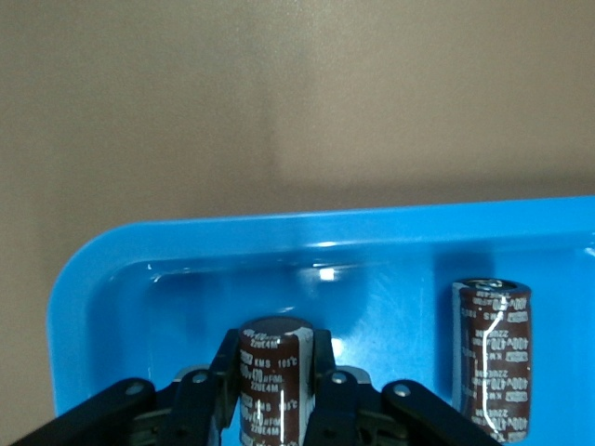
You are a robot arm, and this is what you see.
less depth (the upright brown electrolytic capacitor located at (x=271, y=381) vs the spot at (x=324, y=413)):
The spot at (x=324, y=413).
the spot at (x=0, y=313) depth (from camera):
15 cm.
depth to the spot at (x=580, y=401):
18 cm.
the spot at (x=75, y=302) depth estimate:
12 cm.
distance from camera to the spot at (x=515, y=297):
14 cm.
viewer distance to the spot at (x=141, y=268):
13 cm.
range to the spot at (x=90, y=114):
15 cm.
